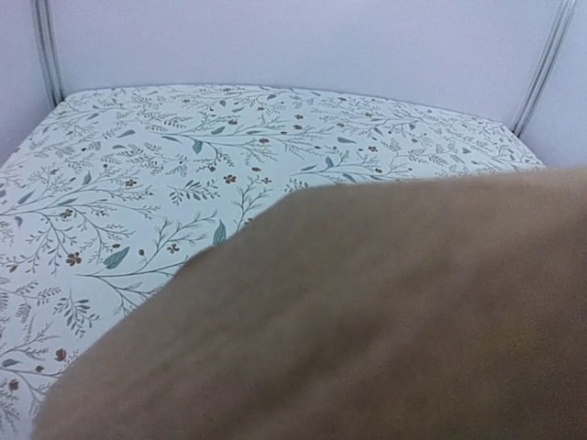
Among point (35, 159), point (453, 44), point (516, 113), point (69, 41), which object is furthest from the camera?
point (516, 113)

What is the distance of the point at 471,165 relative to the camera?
49.7 centimetres

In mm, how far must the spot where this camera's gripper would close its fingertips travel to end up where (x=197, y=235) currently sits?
242

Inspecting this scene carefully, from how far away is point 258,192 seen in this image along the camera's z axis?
14.62 inches

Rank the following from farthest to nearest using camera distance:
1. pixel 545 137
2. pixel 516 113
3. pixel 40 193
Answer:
pixel 516 113 > pixel 545 137 > pixel 40 193

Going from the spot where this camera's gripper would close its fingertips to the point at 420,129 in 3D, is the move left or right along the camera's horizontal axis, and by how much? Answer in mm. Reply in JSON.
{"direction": "right", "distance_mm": 257}

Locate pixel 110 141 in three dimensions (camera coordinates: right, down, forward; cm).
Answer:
(-27.8, -11.4, 42.0)

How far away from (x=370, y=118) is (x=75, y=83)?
0.646m

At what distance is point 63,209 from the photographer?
1.020 feet

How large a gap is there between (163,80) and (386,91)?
0.494 metres

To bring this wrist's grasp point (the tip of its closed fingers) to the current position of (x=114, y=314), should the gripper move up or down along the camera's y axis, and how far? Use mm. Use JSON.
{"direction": "down", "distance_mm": 34}

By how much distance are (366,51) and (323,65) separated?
98mm

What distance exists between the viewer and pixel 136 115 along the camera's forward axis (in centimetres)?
48.3

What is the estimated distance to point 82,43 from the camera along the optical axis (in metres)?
0.490

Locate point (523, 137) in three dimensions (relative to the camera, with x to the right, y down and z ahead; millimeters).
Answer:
(670, -226, 711)

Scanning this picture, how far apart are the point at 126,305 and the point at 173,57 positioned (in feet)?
1.702

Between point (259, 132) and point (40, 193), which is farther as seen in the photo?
point (259, 132)

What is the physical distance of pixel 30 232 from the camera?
278 millimetres

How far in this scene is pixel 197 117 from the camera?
0.493m

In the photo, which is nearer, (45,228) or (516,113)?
(45,228)

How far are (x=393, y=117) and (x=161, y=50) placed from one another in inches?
19.30

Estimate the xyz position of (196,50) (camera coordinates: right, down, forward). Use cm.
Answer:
(-19.0, -33.2, 55.3)

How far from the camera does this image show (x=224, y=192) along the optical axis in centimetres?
36.4

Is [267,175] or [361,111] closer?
[267,175]

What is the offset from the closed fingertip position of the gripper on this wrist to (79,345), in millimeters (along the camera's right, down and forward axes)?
(-178, 57, 114)

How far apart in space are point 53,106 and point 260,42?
0.487 m

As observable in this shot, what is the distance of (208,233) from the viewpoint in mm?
316
